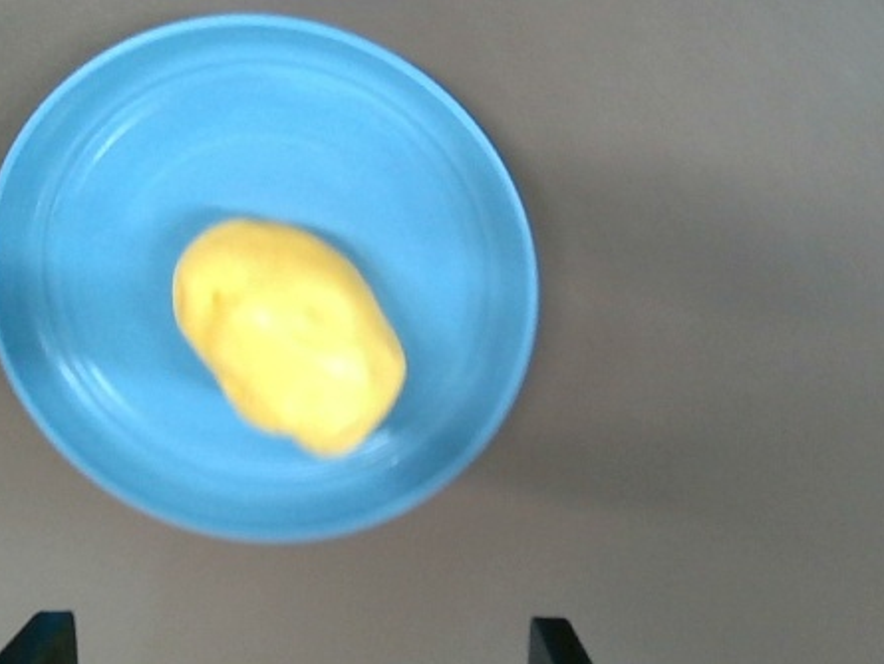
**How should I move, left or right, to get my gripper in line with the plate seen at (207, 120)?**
left

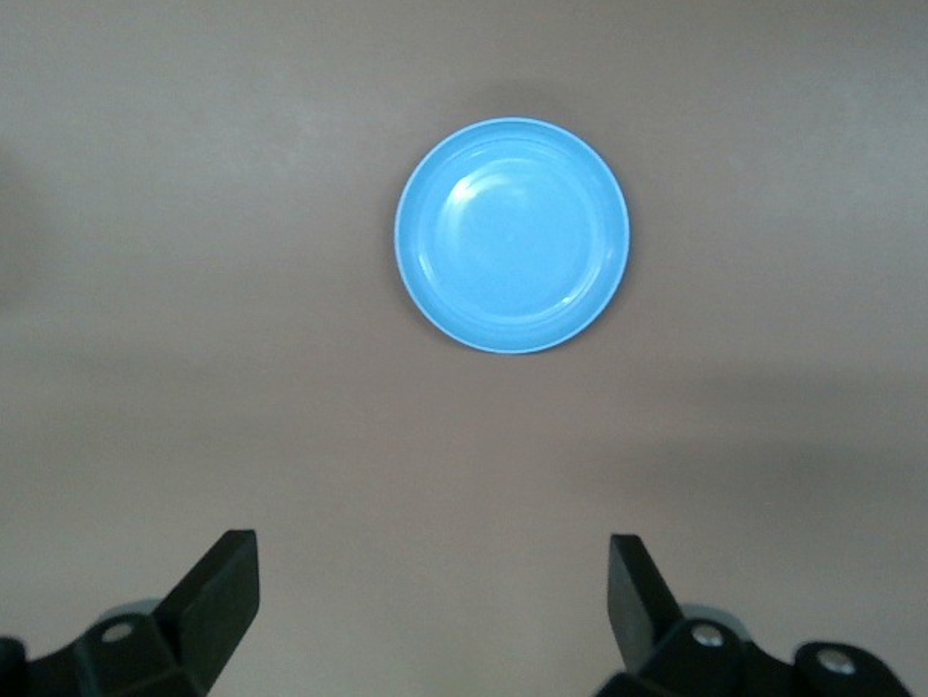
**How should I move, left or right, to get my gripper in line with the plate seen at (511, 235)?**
right

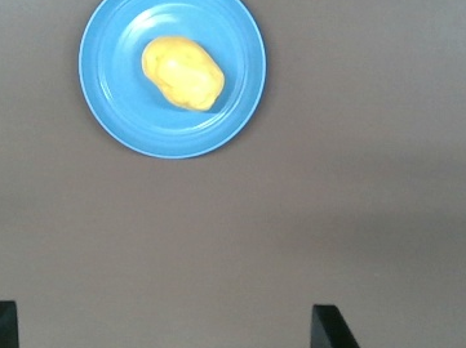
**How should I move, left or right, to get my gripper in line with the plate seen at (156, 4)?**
left

